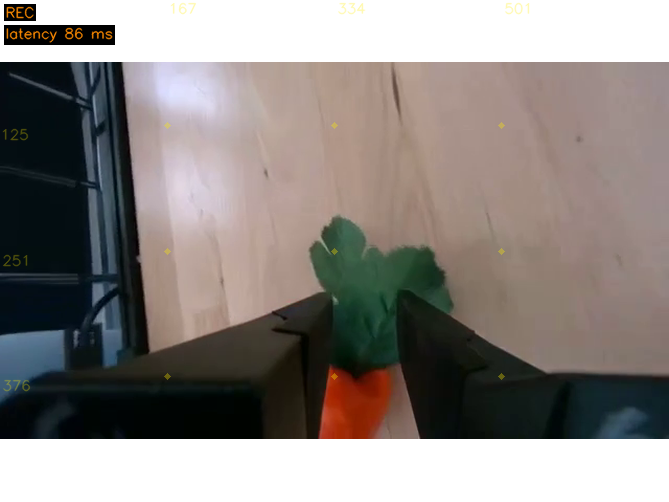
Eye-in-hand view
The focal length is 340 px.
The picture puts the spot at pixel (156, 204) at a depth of 26.4cm.
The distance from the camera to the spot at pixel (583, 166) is 12.2cm.
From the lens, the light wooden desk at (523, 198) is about 13.2cm away.
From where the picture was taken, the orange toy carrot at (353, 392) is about 12.8cm away.
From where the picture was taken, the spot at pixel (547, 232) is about 12.7cm away.
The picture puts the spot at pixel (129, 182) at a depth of 28.7cm.
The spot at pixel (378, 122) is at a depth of 16.7cm.
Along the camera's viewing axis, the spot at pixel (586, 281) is 12.0cm out.
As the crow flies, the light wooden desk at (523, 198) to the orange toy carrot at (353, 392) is 10.1cm.
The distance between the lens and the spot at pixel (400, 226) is 15.7cm.
